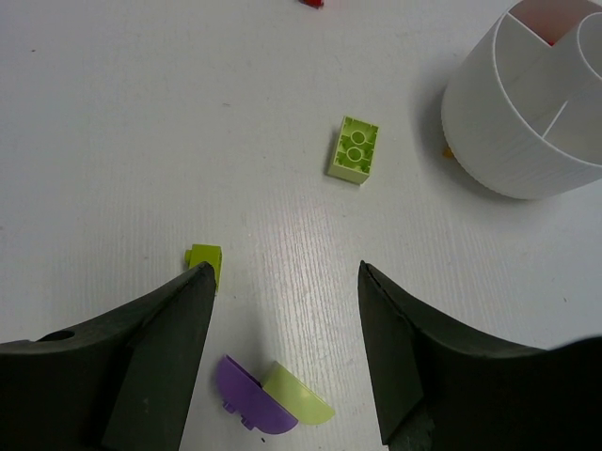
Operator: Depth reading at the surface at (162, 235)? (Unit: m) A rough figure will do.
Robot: The camera depth at the surface at (162, 235) is 0.28 metres.
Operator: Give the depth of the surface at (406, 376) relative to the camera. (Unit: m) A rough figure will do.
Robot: The camera depth at the surface at (406, 376) is 0.08 metres.
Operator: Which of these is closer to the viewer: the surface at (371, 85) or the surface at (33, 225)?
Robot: In the comparison between the surface at (371, 85) and the surface at (33, 225), the closer to the camera is the surface at (33, 225).
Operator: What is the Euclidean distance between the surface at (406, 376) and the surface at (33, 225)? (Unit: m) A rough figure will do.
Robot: A straight line from the surface at (406, 376) to the surface at (33, 225) would be 0.29 metres long.
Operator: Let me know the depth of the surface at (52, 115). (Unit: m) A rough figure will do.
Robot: The range from the camera to the surface at (52, 115) is 0.29 metres.
